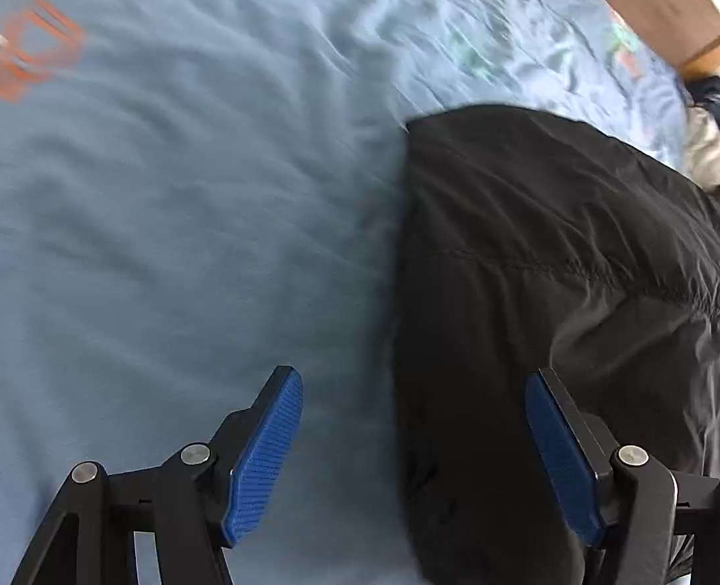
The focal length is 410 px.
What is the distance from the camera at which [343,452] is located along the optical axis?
20.8 cm

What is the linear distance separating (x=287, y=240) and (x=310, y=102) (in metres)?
0.12

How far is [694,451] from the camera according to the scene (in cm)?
12.8

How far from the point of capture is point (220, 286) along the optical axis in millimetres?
212

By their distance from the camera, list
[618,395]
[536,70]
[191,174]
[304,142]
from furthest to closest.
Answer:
[536,70] → [304,142] → [191,174] → [618,395]

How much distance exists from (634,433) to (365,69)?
1.103 feet

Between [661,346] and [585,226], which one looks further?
[585,226]

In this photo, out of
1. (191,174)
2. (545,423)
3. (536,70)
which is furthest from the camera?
(536,70)

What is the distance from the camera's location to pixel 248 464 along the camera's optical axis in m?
0.08

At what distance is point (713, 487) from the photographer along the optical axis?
54mm

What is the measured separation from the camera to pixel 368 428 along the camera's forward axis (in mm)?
218

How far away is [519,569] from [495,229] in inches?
5.99

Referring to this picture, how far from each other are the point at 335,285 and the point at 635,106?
1.06m

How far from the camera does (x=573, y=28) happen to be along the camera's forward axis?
0.80 metres

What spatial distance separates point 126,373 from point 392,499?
156mm

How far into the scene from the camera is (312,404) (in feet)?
0.69

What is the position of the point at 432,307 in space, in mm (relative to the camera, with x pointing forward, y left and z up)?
(179, -32, -7)

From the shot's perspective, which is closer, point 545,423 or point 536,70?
point 545,423

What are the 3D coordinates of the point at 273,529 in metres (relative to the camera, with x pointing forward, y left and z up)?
(0.179, 0.047, -0.120)

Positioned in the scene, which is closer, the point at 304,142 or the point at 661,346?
the point at 661,346

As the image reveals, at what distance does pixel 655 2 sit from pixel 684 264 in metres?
1.67

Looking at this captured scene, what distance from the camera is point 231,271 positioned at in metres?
0.22

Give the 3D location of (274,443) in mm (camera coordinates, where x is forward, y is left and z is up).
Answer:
(93, 21, -37)
